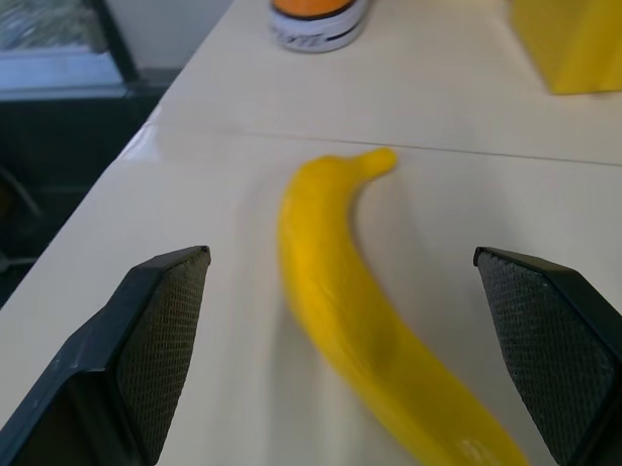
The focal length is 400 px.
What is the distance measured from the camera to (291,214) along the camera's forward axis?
6.82 inches

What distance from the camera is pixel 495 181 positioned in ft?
0.67

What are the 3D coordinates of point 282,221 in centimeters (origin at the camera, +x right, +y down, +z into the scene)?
(-1.2, -0.5, 17.6)

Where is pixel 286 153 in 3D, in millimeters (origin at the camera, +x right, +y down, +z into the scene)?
(-14, -46, 231)

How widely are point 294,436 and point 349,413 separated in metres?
0.02

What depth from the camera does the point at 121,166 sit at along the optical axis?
24.2 cm

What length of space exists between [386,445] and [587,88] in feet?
0.78

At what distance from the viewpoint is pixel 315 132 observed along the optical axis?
24.0cm

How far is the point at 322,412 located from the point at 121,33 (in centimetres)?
102.6

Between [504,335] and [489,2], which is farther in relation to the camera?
[489,2]

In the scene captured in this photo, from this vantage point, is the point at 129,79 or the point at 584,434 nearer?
the point at 584,434

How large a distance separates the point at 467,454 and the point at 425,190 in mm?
123

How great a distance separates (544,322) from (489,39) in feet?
0.92

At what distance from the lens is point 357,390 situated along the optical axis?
0.459ft

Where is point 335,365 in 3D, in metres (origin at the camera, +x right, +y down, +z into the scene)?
(0.009, 0.048, 0.145)

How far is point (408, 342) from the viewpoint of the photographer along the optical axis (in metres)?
0.14

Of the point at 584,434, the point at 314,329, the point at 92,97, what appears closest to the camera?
the point at 584,434

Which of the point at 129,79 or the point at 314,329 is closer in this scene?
the point at 314,329

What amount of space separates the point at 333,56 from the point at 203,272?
24.7cm

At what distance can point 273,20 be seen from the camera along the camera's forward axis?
1.025 feet

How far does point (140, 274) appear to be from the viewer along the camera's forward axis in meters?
0.08

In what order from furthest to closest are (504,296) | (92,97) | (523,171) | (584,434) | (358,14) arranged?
1. (92,97)
2. (358,14)
3. (523,171)
4. (504,296)
5. (584,434)

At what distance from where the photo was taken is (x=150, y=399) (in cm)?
6.7
